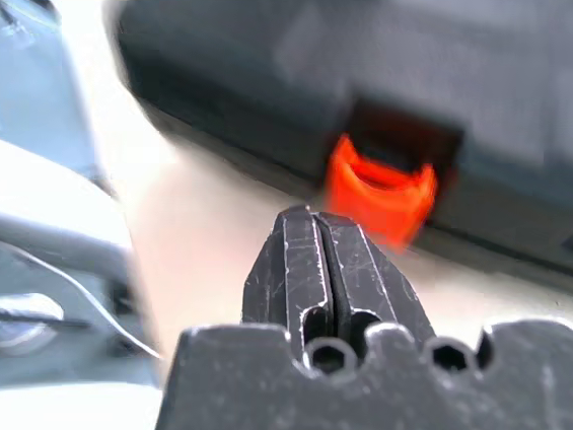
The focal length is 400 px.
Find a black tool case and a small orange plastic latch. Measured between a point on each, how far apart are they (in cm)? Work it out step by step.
Black tool case: pixel (475, 72), depth ≈ 12.5 cm
Small orange plastic latch: pixel (384, 199), depth ≈ 11.5 cm
Offset in the image plane ≈ 5.0 cm
Depth offset = 12.5 - 11.5 = 1.0 cm
Total distance = √(offset in the image plane² + depth offset²) = √(5.0² + 1.0²) = 5.1 cm
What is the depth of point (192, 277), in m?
0.166
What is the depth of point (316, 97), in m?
0.124
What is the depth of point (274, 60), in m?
0.128
